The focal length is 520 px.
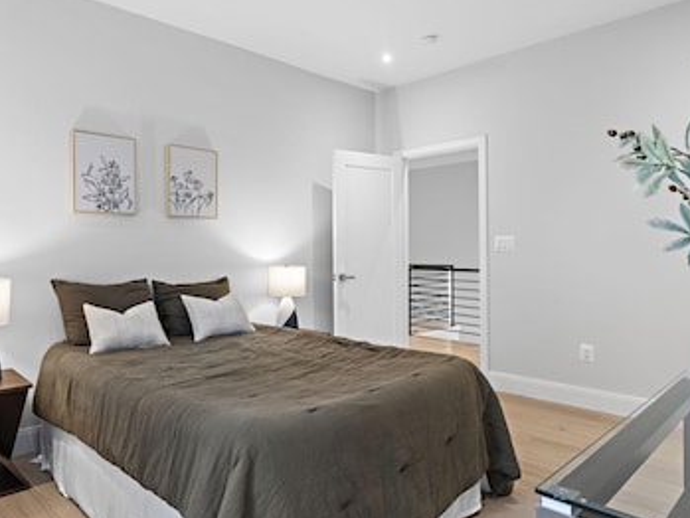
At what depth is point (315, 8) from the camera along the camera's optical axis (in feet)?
11.2

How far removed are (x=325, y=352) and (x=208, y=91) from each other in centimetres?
222

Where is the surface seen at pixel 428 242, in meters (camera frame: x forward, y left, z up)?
(8.93, -1.34, 0.29)

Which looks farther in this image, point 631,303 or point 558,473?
point 631,303

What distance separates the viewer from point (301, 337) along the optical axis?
321 cm

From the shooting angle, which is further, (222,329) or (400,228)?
(400,228)

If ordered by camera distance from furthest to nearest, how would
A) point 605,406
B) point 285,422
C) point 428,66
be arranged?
point 428,66, point 605,406, point 285,422

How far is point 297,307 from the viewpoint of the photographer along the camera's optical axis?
14.9ft

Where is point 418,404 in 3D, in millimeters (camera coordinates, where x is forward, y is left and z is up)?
(2084, -273, -564)

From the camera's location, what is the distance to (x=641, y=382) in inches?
146

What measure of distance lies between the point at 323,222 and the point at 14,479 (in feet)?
9.82

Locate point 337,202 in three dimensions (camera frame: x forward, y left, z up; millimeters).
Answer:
(4426, 88, 476)

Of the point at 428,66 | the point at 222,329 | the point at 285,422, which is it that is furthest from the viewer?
the point at 428,66

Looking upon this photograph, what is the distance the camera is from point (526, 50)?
13.7 feet

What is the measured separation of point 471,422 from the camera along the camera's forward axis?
7.68ft

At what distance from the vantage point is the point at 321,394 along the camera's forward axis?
203cm

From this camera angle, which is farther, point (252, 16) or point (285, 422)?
point (252, 16)

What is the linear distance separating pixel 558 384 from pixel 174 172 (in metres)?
3.20

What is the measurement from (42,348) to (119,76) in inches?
70.5

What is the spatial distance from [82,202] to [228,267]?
3.88ft

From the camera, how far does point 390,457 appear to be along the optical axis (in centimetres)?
190

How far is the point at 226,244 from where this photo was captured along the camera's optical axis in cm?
394

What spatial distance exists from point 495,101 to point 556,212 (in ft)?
3.42
